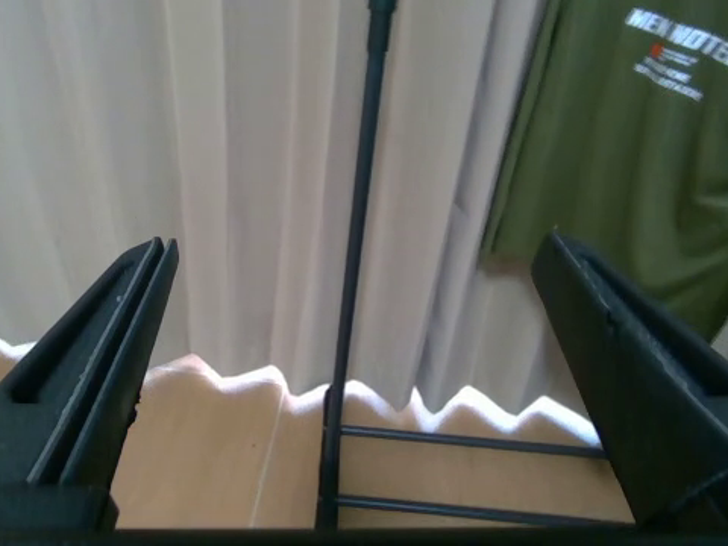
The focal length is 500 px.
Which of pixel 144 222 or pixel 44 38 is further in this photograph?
pixel 144 222

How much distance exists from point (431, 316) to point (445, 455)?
11.77 inches

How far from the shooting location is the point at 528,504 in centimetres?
97.4

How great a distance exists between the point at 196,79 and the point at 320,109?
0.684ft

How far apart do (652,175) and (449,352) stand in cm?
49.7

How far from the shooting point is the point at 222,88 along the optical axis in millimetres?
773

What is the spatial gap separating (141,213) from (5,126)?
272 millimetres

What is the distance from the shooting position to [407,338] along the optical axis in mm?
1022

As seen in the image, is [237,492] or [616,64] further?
[237,492]

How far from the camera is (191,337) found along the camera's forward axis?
1129mm

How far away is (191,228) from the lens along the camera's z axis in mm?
958

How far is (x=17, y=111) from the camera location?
2.656 feet

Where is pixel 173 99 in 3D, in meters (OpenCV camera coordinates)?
(-0.326, -0.297, 0.825)

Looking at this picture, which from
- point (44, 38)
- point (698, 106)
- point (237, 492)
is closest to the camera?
point (698, 106)

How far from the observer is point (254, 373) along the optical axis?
1.15 metres

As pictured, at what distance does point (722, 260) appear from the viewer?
61.8 cm

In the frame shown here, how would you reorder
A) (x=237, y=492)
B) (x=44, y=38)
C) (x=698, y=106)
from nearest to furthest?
(x=698, y=106) < (x=44, y=38) < (x=237, y=492)

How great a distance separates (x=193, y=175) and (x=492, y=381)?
2.476 feet

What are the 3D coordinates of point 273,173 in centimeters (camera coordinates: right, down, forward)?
(-16.3, -17.8, 88.3)

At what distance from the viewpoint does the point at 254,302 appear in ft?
3.40

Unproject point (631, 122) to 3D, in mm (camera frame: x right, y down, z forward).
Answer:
(345, -196, 679)

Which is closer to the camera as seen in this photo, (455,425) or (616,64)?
(616,64)

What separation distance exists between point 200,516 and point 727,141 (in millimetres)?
958
